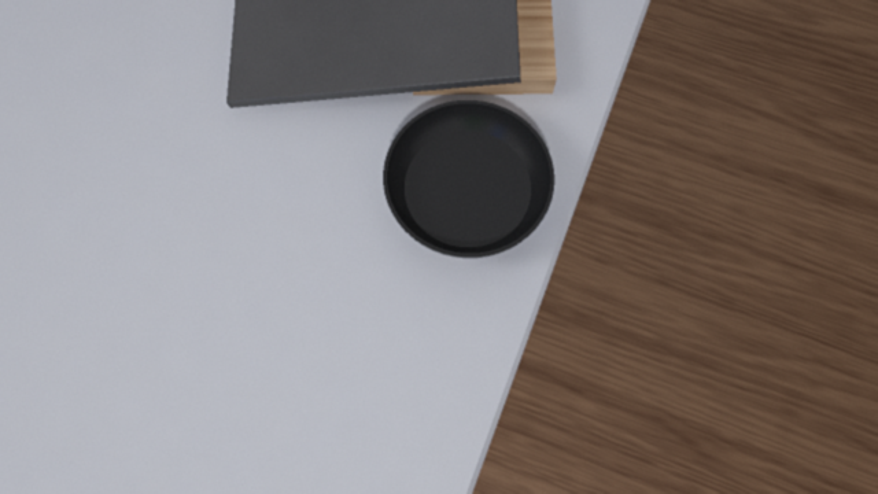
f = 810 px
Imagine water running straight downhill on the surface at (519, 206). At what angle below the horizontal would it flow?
1°.
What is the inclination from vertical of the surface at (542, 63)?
90°.
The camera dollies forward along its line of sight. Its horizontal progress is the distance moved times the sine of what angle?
19°.
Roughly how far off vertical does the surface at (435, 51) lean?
81°.
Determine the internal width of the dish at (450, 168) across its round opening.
7 cm.
